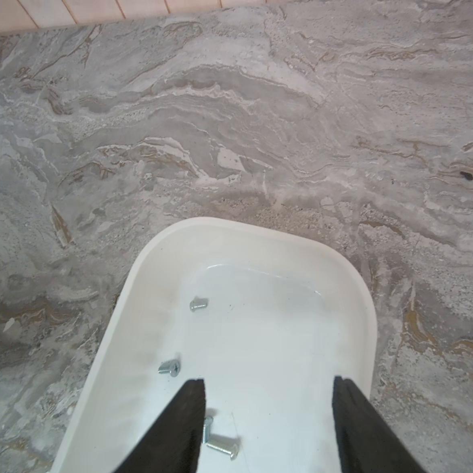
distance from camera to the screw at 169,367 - 223 mm.
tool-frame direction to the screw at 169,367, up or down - Down.
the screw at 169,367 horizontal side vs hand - Left.
